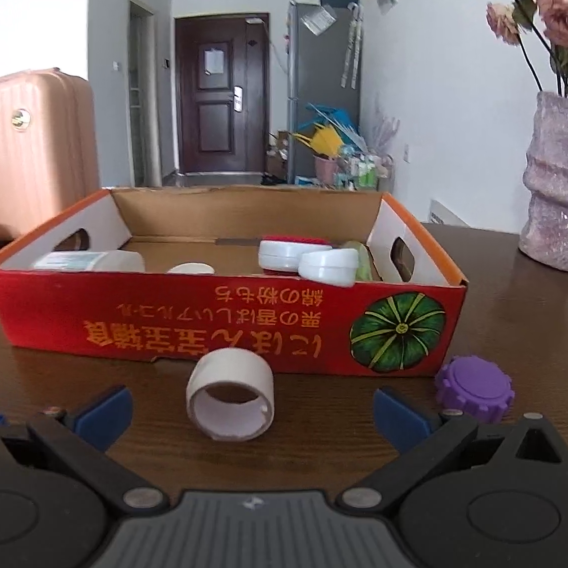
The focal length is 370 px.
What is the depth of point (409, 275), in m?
0.291
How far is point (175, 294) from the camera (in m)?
0.209
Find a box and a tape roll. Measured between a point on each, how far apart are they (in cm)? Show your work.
Box: at (393, 324), depth ~ 20.6 cm
Tape roll: at (237, 367), depth ~ 17.8 cm
Gap in the image plane ~ 9.1 cm
Depth gap = 20.6 - 17.8 = 2.8 cm
Distance = sqrt(gap in the image plane**2 + depth gap**2) = sqrt(9.1**2 + 2.8**2) = 9.5 cm
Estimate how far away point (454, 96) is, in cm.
104.9
